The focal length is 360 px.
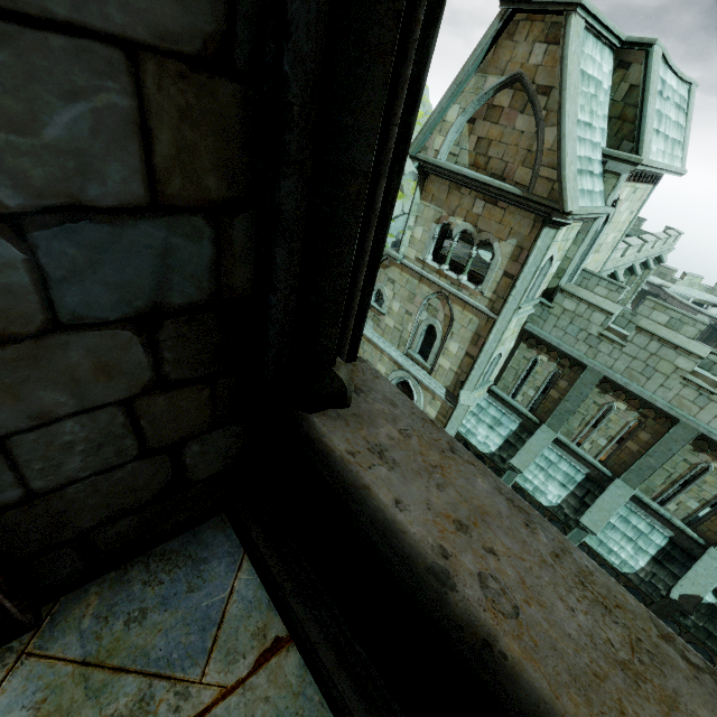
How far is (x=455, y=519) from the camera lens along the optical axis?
1261 millimetres

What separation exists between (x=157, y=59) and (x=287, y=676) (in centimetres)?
213

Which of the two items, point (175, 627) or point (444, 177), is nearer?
point (175, 627)

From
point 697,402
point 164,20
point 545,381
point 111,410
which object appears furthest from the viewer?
point 545,381

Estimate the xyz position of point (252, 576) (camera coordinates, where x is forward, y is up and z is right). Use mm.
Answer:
(1783, -1084, -527)

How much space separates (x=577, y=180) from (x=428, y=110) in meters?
61.0

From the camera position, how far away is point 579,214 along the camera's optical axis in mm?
11070

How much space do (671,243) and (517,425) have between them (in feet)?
75.5

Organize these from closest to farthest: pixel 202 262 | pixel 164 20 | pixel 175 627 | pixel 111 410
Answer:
pixel 164 20 < pixel 202 262 < pixel 111 410 < pixel 175 627

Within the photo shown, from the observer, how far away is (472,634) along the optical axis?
3.10 ft

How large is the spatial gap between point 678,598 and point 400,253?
16218mm

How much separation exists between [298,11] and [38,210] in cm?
73

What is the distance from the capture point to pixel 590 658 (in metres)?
1.00

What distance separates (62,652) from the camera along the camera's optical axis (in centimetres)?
143

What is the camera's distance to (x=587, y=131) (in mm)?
11023

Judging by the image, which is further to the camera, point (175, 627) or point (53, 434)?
point (175, 627)

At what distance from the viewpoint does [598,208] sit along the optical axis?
11.7 m

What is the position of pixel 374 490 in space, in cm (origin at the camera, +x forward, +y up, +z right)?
(125, -46, 6)

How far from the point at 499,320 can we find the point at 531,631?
13.5 m

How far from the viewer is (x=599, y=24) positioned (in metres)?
9.88

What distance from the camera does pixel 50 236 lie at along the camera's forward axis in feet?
2.79

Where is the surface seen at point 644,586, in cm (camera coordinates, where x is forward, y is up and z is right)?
(1320, -840, 1054)
